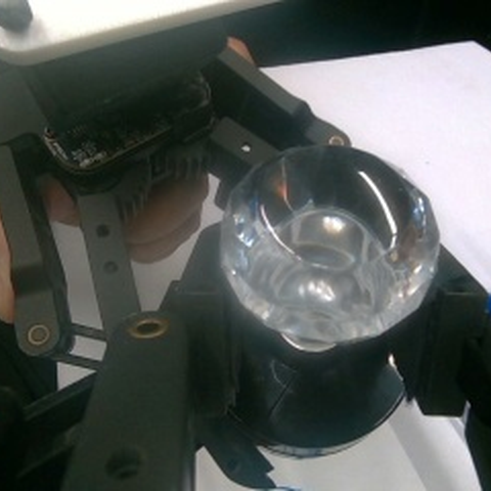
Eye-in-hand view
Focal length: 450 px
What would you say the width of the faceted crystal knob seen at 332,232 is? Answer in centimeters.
Close to 4.3cm.

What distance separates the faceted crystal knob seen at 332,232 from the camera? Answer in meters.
That's 0.090m.

